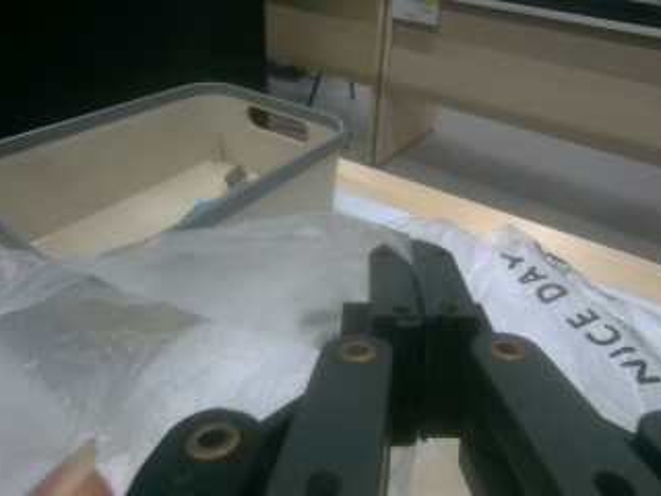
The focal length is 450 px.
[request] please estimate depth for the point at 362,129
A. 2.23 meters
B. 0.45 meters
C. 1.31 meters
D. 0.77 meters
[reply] A
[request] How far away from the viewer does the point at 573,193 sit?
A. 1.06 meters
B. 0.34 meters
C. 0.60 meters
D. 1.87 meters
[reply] D
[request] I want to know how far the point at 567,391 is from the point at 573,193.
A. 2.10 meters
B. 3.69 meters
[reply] A
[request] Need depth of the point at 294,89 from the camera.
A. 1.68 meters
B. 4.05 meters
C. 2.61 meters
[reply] C
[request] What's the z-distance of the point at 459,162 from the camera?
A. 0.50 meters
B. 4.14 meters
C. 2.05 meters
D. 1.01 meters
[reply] C
